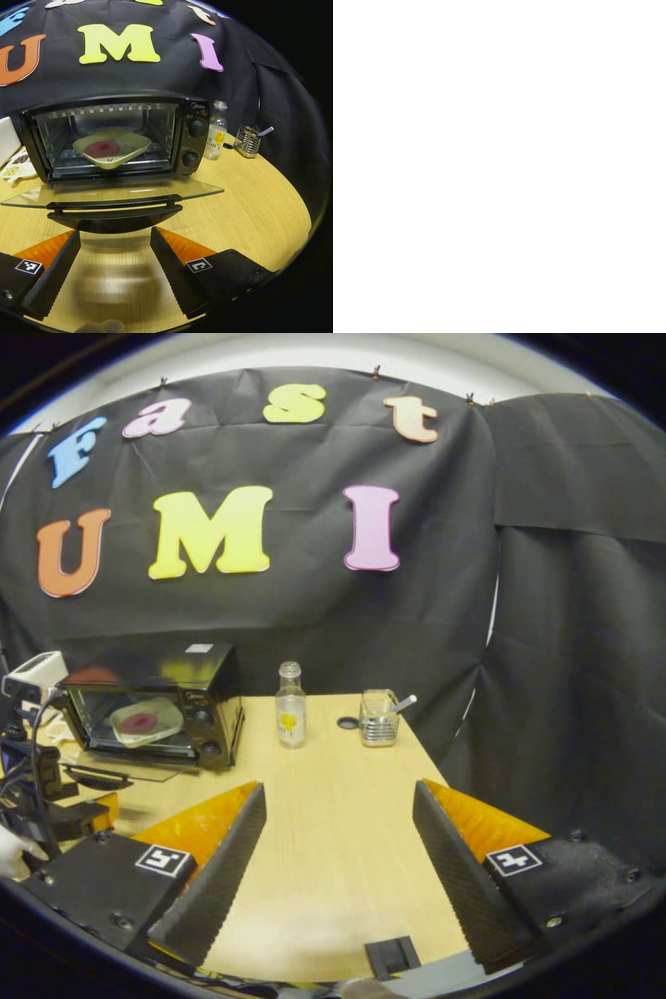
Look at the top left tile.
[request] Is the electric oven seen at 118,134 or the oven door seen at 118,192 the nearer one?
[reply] The oven door
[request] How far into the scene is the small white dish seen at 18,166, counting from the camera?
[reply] About 24.3 centimetres
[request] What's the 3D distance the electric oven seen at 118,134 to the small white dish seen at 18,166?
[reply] About 29.6 centimetres
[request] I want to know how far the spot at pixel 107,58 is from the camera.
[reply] About 38.9 centimetres
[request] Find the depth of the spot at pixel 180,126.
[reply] About 24.2 centimetres
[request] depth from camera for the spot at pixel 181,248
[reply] About 10.5 centimetres
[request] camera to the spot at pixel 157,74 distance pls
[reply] About 49.7 centimetres
